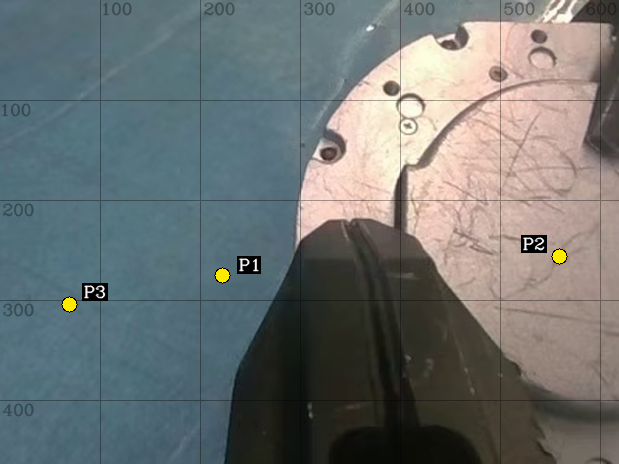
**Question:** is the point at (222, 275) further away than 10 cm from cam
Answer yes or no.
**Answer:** yes

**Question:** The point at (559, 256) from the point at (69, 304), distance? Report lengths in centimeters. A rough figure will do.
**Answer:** 11

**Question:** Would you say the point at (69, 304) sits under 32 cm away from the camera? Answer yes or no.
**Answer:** yes

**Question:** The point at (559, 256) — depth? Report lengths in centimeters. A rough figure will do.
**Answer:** 10

